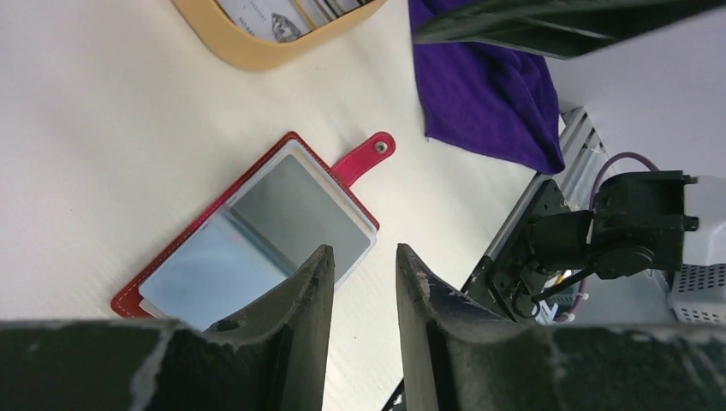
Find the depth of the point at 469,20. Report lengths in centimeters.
I'd estimate 13.5 cm.
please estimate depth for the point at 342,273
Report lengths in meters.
It's roughly 0.258 m from the lens.
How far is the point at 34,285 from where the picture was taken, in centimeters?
Roughly 17.7 cm from the viewpoint.
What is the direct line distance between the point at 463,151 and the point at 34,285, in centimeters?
Somewhere around 35.4 cm.
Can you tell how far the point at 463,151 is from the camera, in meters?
Maybe 0.394 m.
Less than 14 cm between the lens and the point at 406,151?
no
